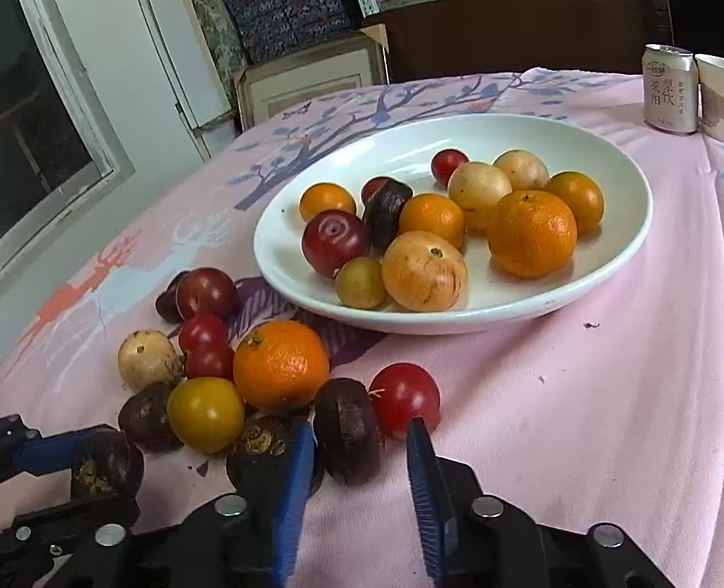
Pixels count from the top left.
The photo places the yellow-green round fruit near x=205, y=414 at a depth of 16.5 centimeters.
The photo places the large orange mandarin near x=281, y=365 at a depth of 17.0 centimeters.
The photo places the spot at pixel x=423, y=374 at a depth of 15.3 centimeters.
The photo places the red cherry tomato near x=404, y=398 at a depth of 14.7 centimeters.
